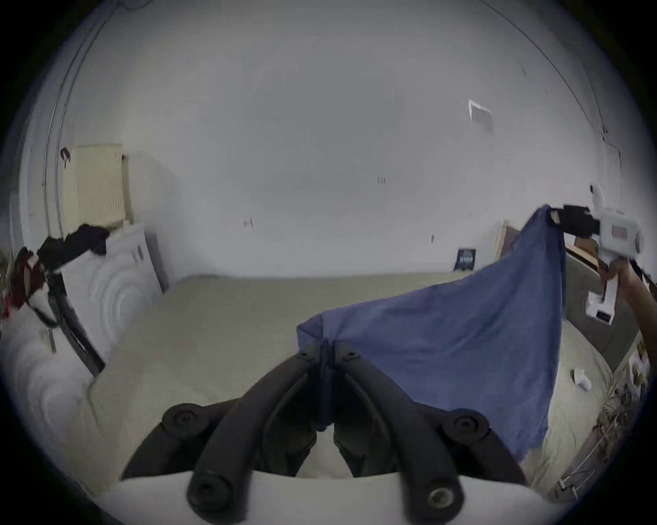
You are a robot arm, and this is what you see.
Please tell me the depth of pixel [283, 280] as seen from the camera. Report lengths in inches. 36.5 in
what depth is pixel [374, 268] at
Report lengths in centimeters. 104.5 cm
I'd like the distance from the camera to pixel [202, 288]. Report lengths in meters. 0.798 m
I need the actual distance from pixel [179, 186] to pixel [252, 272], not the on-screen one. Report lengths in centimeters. 63.5 cm
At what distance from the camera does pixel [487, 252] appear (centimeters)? 108.6 cm
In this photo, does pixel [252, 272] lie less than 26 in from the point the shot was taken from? no
